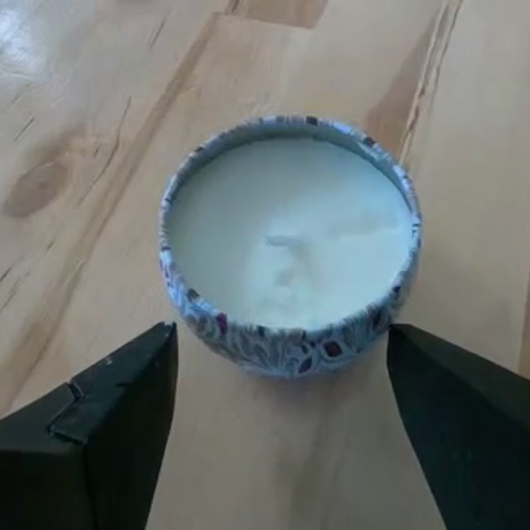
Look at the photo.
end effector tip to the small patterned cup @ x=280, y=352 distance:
1cm
